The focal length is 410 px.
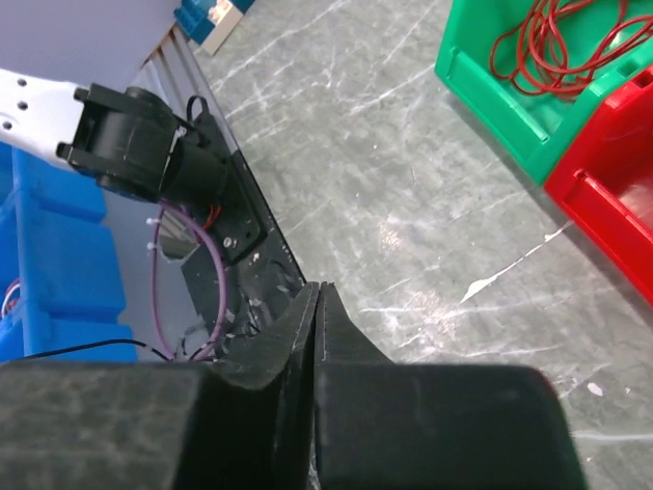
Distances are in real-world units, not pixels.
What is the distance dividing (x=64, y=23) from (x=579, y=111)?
2.003 ft

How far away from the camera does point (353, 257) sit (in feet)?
1.11

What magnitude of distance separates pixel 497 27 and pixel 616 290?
0.19 metres

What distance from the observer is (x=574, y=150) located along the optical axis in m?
0.21

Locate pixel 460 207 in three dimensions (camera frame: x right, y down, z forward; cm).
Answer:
(9.8, -2.8, 29.6)

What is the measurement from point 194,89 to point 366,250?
1.138 feet

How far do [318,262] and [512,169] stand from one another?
17.0cm

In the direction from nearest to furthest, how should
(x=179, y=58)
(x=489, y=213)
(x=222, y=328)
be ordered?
1. (x=489, y=213)
2. (x=222, y=328)
3. (x=179, y=58)

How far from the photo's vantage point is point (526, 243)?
0.870 feet

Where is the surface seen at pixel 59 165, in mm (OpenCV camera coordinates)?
(-215, -64, 330)

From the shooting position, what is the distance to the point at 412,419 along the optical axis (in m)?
0.03

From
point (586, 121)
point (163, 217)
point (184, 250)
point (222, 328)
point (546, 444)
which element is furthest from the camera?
point (163, 217)

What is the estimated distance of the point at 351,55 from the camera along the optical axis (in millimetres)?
388

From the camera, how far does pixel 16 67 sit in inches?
21.47

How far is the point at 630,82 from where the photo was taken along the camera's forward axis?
0.594 feet

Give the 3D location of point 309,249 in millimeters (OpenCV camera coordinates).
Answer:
(-15, 4, 365)

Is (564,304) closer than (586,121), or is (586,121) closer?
(586,121)

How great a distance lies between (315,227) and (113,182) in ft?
0.56

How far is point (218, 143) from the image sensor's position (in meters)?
0.46

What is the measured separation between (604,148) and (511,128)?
0.06 meters

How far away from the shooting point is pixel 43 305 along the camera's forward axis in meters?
0.41

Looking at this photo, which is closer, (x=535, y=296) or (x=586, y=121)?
(x=586, y=121)

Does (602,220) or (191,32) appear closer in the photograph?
(602,220)
